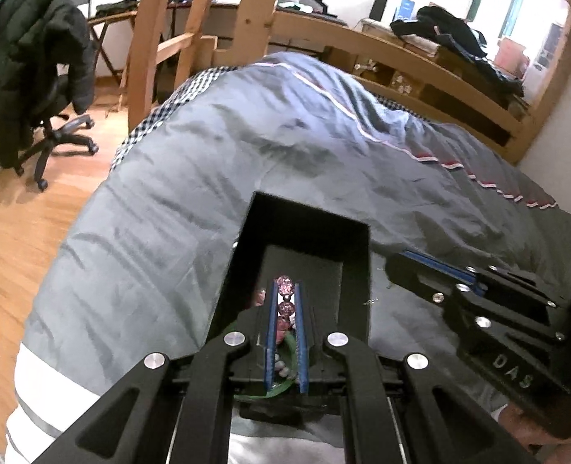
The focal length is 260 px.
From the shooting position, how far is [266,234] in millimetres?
275

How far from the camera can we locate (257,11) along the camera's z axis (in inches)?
19.00

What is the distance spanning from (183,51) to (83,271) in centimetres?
65.2

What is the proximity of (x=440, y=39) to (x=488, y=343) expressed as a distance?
0.951 m

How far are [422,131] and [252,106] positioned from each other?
17.21 inches

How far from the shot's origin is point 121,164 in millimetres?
229

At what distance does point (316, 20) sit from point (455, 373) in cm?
80.0

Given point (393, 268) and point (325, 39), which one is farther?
point (325, 39)

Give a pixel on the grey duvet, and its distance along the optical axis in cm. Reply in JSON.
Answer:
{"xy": [190, 187], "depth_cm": 24.6}

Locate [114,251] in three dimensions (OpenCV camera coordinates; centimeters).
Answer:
(-14.2, 1.6, 17.9)

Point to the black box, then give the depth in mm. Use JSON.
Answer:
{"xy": [306, 224], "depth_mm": 253}

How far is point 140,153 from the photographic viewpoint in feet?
0.784

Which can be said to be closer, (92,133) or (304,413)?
(304,413)

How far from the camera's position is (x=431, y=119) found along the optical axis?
0.670 metres

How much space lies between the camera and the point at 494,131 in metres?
0.725

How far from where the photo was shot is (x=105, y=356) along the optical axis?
0.431 feet

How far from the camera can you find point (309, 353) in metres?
0.075

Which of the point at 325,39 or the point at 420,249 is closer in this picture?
the point at 420,249

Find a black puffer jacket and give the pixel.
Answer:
(37,46)

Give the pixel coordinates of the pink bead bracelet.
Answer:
[285, 307]

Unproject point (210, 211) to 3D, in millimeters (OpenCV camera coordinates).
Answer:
(-76, -21, 254)
